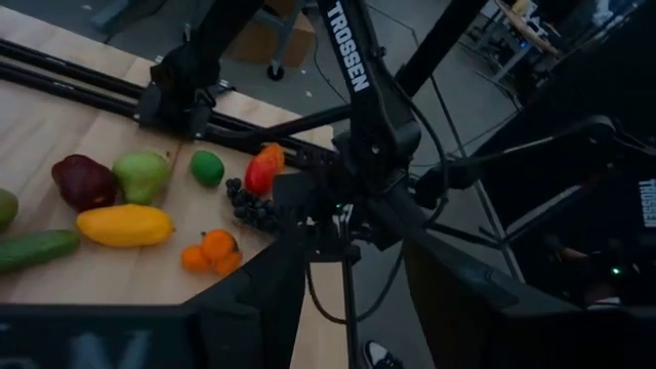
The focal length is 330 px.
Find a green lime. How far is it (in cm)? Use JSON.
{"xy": [206, 164], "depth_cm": 57.0}
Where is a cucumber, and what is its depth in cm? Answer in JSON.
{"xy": [33, 249], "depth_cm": 39.1}
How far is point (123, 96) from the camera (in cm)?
62.9
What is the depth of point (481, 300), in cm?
6.4
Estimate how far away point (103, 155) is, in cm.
53.8
